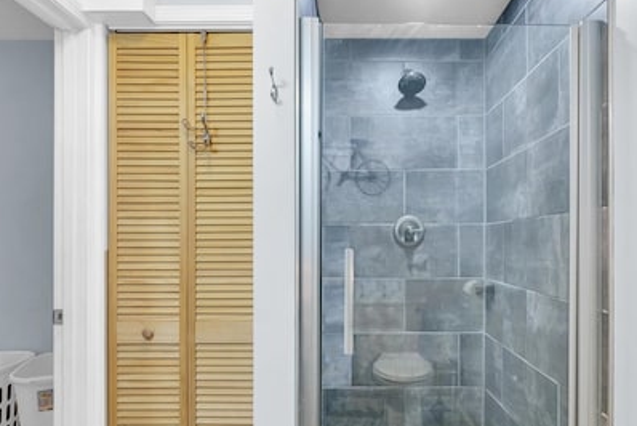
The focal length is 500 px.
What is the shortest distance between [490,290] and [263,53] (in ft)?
3.41

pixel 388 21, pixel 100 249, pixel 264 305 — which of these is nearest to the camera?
pixel 264 305

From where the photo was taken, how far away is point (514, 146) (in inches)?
66.3

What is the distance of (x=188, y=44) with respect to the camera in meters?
2.13

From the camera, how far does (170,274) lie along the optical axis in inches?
82.1

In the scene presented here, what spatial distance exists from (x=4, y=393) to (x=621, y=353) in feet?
9.08

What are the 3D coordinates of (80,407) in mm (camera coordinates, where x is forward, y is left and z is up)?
(1978, 949, -779)

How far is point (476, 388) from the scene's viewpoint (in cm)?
167

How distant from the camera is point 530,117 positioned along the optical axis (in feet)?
5.51

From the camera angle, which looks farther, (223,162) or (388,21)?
(388,21)

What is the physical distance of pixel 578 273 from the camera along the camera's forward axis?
1.57m

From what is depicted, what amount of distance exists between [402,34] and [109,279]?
1477 mm

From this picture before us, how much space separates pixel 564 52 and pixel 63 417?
2.26m

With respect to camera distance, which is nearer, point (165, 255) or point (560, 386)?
point (560, 386)

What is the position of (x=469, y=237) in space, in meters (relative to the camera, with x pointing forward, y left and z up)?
(1.66, -0.50, -0.08)

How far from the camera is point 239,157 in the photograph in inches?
82.8

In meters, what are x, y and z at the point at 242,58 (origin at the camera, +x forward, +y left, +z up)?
(2.13, 0.31, 0.63)

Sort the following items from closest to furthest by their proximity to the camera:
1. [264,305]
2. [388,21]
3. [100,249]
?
[264,305] → [100,249] → [388,21]

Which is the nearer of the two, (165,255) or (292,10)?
(292,10)

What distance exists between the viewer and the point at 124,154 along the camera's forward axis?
2.11 metres

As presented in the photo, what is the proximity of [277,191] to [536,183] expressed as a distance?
0.86m

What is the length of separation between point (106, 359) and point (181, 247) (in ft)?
1.82

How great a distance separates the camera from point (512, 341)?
5.48 ft
